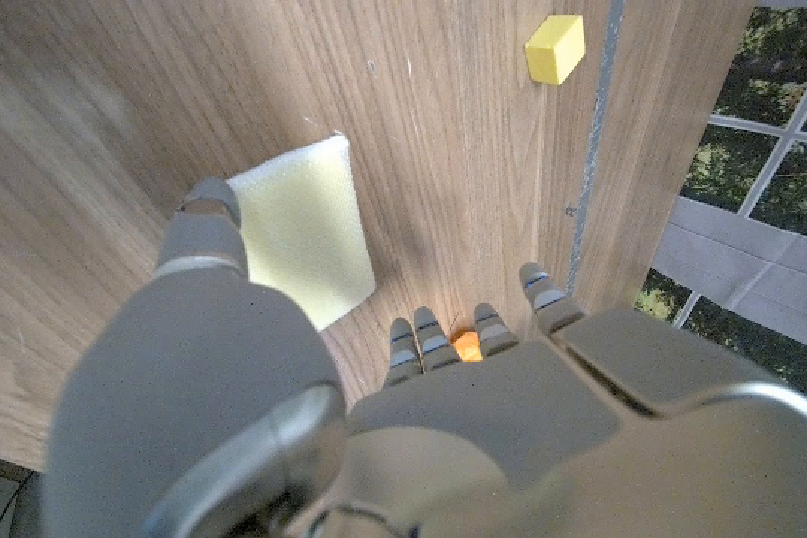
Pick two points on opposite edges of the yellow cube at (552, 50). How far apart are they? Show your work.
Real size: about 3.8 cm
Edges: (525, 50), (585, 50)
Size in the image = 585 - 525 = 60 px
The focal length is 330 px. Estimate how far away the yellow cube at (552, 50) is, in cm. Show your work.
Distance from the camera = focal length * real size / size in the image = 330 * 3.8 / 60 = 20.9 cm
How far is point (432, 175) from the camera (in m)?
0.23
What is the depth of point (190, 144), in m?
0.15
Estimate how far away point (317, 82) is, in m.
0.17
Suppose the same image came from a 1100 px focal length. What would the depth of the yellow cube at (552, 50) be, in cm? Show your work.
Distance from the camera = focal length * real size / size in the image = 1100 * 3.8 / 60 = 69.7 cm
